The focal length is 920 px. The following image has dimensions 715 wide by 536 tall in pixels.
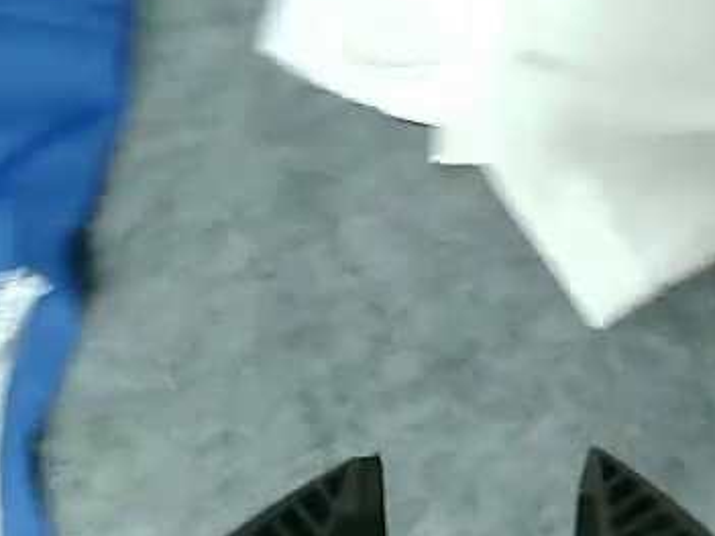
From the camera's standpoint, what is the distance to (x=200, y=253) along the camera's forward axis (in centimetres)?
23.9

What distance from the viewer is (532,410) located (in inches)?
9.03

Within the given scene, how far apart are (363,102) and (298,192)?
0.028 metres

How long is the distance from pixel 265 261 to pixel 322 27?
0.059 m

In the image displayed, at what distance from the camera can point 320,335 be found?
0.237 meters

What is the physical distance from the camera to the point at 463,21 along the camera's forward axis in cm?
21.6

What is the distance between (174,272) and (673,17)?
13.5 cm

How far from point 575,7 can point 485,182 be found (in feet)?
0.147

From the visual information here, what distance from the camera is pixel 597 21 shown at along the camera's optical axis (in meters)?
0.209

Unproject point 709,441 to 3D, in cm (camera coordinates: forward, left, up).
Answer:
(22.2, -8.7, -4.3)

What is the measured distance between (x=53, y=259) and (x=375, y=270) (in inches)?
3.19

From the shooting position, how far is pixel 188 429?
0.245 m

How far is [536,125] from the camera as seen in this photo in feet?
0.709

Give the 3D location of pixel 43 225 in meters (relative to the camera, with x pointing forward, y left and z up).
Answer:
(0.240, 0.078, 0.010)

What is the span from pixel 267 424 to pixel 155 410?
30 millimetres

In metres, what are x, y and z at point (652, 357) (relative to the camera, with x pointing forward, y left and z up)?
(0.222, -0.072, -0.022)

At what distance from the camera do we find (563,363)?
0.227 meters

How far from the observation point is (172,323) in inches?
9.54
